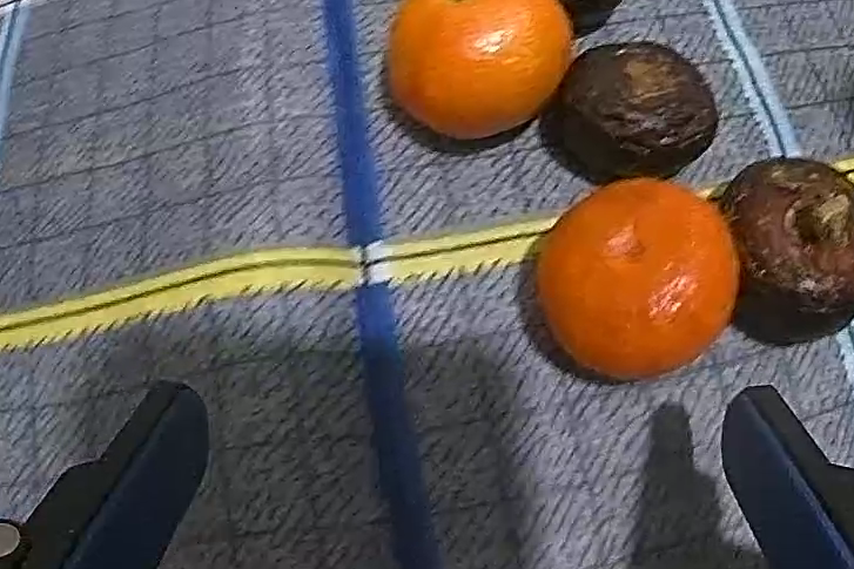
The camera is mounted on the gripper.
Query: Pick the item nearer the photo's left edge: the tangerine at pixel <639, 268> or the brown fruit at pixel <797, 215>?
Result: the tangerine
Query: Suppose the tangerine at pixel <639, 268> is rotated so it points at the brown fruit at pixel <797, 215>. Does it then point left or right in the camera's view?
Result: right
